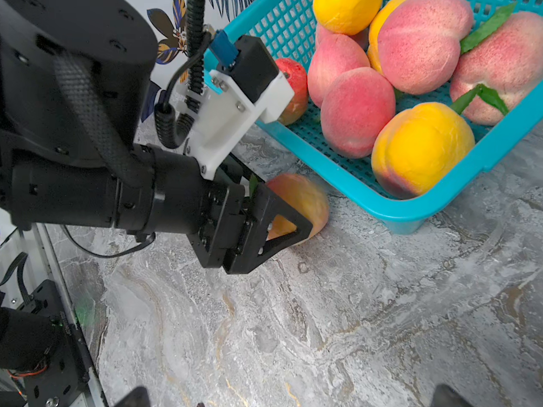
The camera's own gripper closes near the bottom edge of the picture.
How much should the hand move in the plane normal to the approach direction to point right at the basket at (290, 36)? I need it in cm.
left 0.8, then up 15.1

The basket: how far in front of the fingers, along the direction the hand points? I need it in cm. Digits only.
41.8

